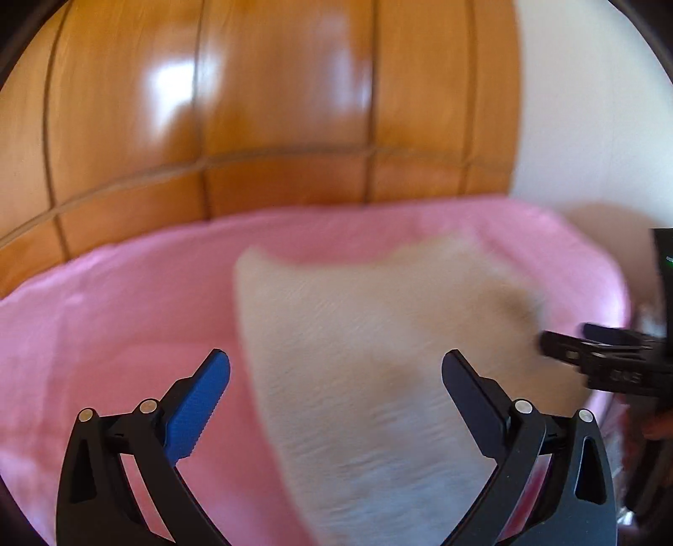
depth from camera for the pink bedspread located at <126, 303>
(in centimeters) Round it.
26 centimeters.
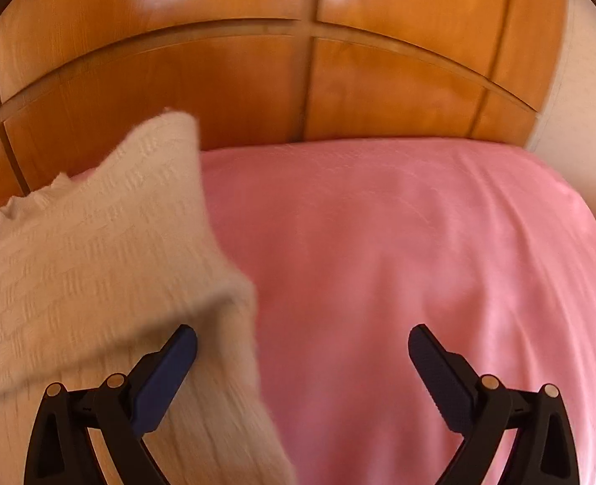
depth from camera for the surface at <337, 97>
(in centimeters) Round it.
32 centimeters.
